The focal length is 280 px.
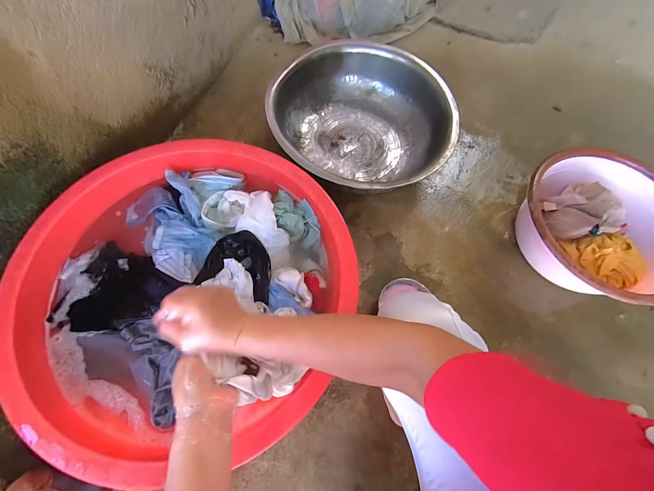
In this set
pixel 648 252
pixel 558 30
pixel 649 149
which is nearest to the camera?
pixel 648 252

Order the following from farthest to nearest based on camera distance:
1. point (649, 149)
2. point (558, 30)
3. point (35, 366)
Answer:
1. point (558, 30)
2. point (649, 149)
3. point (35, 366)

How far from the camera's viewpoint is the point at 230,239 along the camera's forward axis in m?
0.646

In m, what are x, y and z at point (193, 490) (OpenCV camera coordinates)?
(-0.121, 0.220, 0.254)

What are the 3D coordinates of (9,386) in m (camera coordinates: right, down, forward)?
(-0.528, 0.234, 0.468)

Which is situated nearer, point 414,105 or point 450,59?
point 414,105

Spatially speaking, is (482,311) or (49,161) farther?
(482,311)

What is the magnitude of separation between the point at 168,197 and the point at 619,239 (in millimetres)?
1123

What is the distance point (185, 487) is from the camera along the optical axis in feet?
0.835

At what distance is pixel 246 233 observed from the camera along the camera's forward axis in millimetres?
647

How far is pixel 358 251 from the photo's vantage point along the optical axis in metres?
0.780

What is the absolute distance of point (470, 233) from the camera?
813mm

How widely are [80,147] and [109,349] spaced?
0.462 m

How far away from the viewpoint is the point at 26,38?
1.657 ft

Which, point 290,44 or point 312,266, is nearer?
point 312,266

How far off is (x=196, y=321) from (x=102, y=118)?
2.151 feet

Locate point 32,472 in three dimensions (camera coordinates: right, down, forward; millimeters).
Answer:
(-506, 391, 485)

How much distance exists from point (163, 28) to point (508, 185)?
105.7 centimetres

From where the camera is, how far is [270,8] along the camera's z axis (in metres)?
1.027

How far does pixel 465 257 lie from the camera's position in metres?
0.787

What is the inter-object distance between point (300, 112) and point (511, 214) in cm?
72.1

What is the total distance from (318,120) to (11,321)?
34.64 inches

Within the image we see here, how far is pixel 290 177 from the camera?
2.171 ft
